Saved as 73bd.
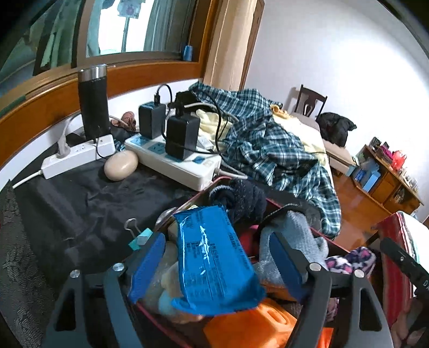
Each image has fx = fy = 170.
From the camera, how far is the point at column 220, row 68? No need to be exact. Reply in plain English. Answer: The z-distance from the camera to the point at column 220, row 68 is 37 inches.
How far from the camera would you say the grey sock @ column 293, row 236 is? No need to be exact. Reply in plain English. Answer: The grey sock @ column 293, row 236 has a depth from the camera of 5 inches.
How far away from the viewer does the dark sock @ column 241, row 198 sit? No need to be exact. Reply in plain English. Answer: The z-distance from the camera to the dark sock @ column 241, row 198 is 6 inches.
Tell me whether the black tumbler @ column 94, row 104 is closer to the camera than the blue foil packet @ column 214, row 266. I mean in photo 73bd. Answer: no
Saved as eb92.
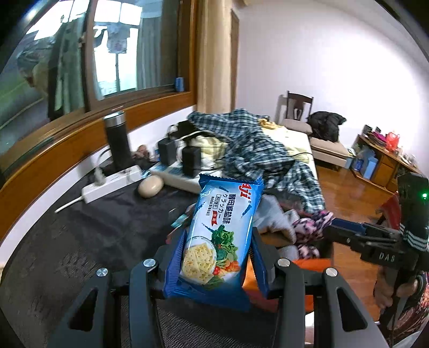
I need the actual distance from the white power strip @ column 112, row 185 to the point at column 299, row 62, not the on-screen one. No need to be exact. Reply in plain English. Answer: As the crow flies, the white power strip @ column 112, row 185 to the point at column 299, row 62 is 101 inches.
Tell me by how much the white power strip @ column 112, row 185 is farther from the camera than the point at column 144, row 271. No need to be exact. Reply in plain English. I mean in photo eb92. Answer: The white power strip @ column 112, row 185 sits deeper in the scene than the point at column 144, row 271, by 12 inches.
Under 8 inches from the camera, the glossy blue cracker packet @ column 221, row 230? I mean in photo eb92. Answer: yes
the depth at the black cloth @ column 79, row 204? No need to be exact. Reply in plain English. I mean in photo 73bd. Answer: The depth of the black cloth @ column 79, row 204 is 8 inches.
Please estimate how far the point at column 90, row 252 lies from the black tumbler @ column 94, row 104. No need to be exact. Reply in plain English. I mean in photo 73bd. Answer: As the crow flies, the point at column 90, row 252 to the black tumbler @ column 94, row 104 is 11 inches.
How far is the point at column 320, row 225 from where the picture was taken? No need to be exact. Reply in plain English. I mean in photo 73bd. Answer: The point at column 320, row 225 is at a depth of 10 inches.
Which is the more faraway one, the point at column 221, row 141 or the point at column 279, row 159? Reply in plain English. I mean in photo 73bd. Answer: Of the point at column 221, row 141 and the point at column 279, row 159, the camera is farther from the point at column 221, row 141.
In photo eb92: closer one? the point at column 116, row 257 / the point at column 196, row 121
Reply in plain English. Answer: Between the point at column 116, row 257 and the point at column 196, row 121, the one closer to the camera is the point at column 116, row 257.
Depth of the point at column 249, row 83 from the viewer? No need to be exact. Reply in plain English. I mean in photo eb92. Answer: Measured from the camera, the point at column 249, row 83 is 81 inches away.
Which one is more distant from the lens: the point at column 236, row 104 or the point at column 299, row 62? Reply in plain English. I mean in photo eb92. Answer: Depth comparison of the point at column 236, row 104 and the point at column 299, row 62: the farther is the point at column 236, row 104.
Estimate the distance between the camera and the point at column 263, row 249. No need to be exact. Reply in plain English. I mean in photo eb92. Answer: From the lens, the point at column 263, row 249 is about 4 inches away.
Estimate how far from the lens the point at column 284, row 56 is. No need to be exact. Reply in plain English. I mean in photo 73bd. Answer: The point at column 284, row 56 lies at roughly 66 inches from the camera.
